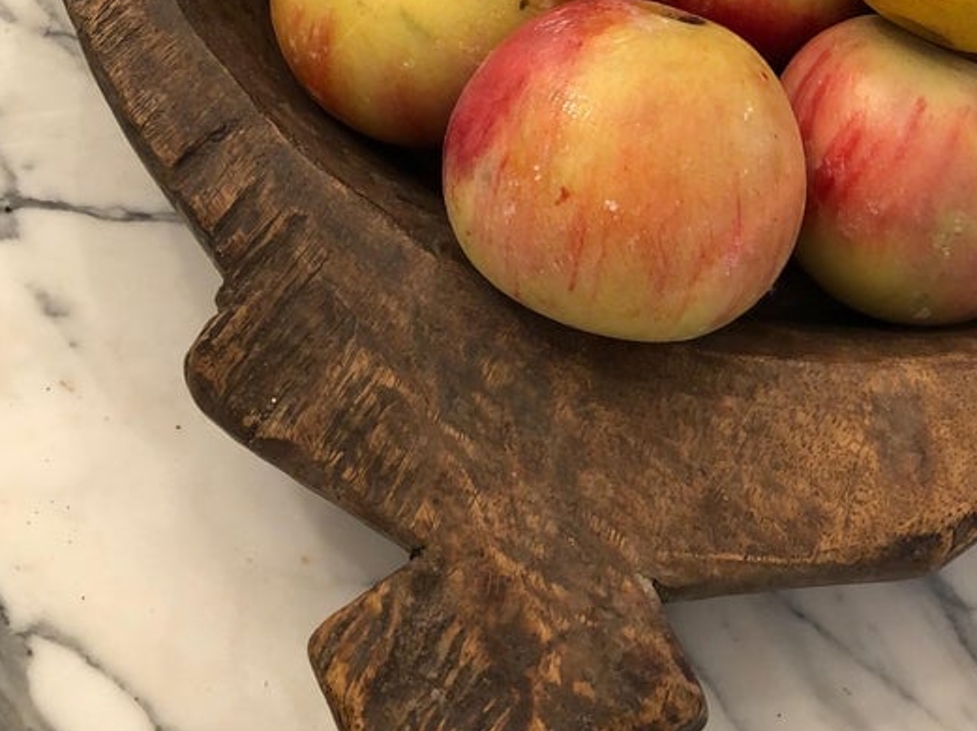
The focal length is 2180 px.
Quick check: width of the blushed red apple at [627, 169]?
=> Approximately 71 mm.
